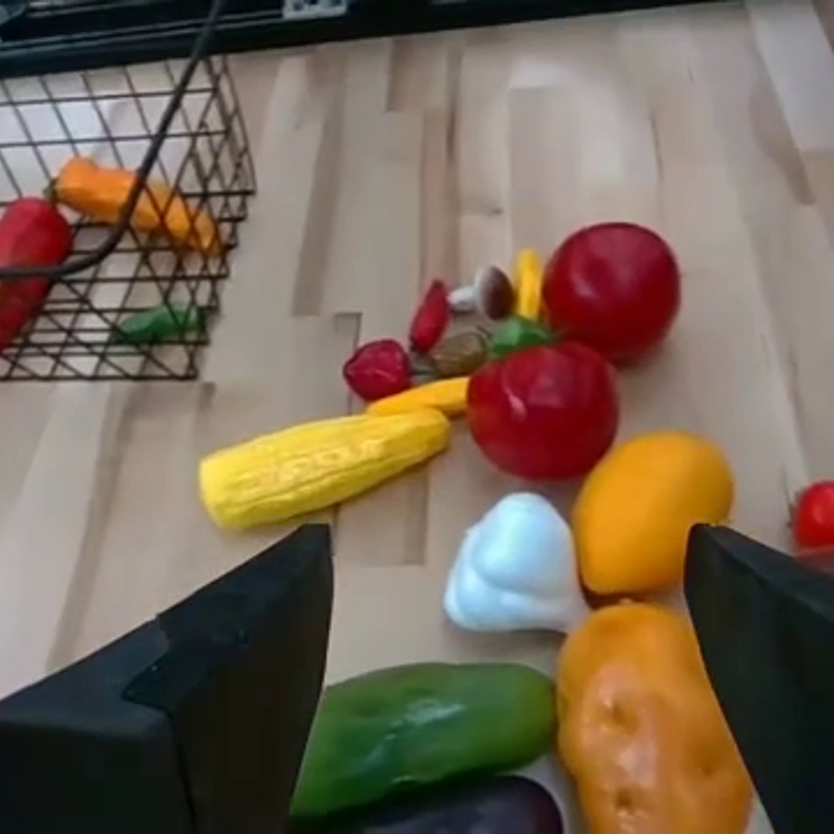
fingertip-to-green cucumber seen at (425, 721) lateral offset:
2 centimeters left
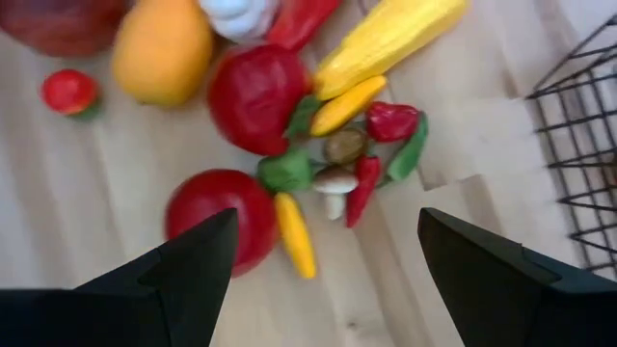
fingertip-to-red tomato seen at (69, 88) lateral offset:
17 centimeters left
